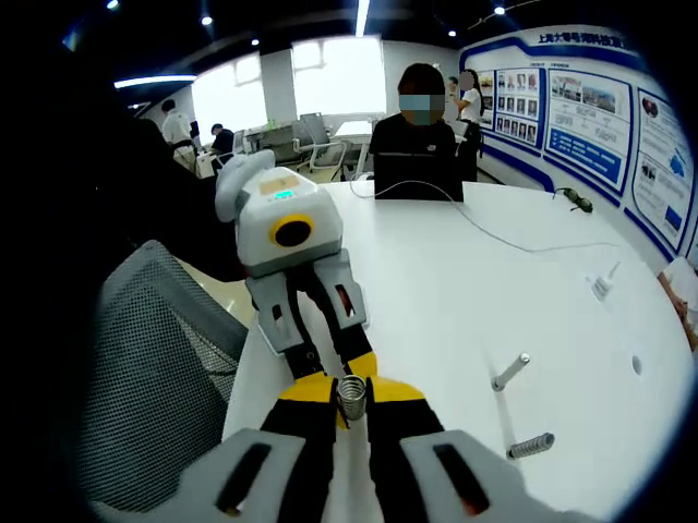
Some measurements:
Guess how far the point at 464,333 is from the lens. (in cm) 23.8 centimeters.
Find the real distance, not the image one, between the point at 188,344 and the point at 271,353. (in cm) 9.9 centimeters.
am i right that the point at 315,194 is further from camera than the point at 188,344
Write 1 for yes and 0 for no. 0
Give the depth of the point at 528,166 relative to the camera. (in cm) 208.6 centimeters.
camera to the point at 304,118 distance pls
(in cm) 182.2 centimeters.
the depth at the point at 271,353 in cm? 23.5 centimeters.
Length of the straight line joining the point at 528,166 and the point at 464,333 in cm? 314.4 centimeters.
How far is the point at 278,272 from where the picture was taken in cm? 16.5 centimeters.
